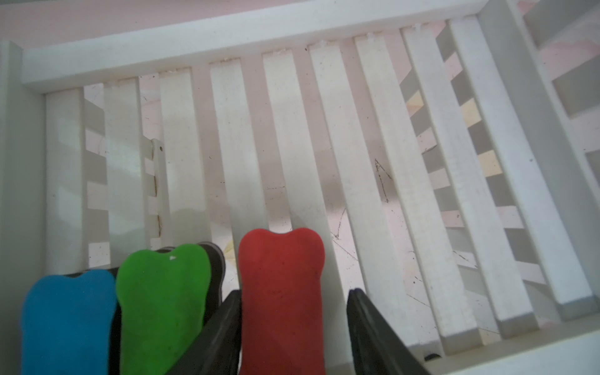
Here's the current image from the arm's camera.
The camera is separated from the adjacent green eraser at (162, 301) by 8.4 cm.
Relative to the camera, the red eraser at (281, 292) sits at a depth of 8.5 cm.
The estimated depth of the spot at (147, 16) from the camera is 28.6 cm.
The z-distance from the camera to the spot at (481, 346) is 9.9 cm.
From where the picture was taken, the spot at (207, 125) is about 12.4 cm away.
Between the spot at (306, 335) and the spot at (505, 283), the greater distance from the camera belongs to the spot at (505, 283).
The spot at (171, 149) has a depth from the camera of 11.6 cm.
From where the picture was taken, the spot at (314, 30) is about 12.3 cm away.
